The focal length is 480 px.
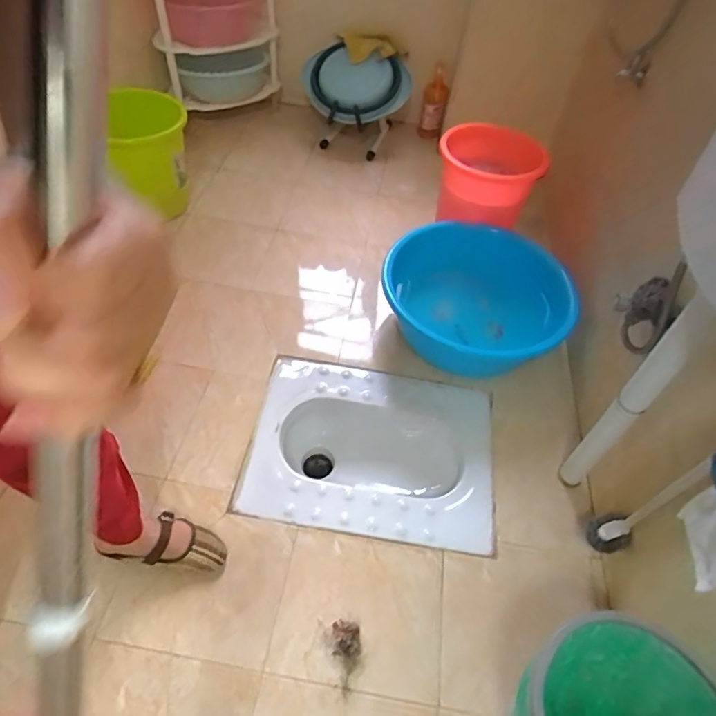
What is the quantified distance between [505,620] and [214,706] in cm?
50.7

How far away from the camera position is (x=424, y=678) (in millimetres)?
814

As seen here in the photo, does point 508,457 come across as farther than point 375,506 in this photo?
Yes

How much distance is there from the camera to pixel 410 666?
0.82 m

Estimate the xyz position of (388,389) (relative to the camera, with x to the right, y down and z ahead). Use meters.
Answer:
(0.078, 0.081, 1.236)

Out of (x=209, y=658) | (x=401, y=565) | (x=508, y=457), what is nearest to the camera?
(x=209, y=658)

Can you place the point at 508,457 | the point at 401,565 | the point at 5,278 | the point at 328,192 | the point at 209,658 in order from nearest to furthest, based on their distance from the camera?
1. the point at 5,278
2. the point at 209,658
3. the point at 401,565
4. the point at 508,457
5. the point at 328,192

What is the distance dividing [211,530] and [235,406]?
291 mm

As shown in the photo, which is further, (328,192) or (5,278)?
(328,192)

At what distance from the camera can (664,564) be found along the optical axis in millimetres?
799

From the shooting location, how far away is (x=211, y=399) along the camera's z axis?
112.1cm

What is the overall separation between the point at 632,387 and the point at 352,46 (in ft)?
5.20

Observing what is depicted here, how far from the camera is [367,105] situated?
171.3cm

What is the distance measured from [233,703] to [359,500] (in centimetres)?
41.1

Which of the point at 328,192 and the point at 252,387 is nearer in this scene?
the point at 252,387

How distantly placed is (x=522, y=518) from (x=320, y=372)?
581 mm

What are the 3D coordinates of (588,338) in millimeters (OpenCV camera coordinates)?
(543, -46, 1129)

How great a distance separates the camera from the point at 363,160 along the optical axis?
1.87m

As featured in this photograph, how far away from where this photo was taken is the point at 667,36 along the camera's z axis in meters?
0.93

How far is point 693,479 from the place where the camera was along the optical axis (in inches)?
28.95

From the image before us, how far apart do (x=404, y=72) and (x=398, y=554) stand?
161.5 cm

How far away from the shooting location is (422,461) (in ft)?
3.75

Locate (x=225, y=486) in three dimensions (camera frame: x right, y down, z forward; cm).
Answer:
(-27.8, 26.9, 100.5)
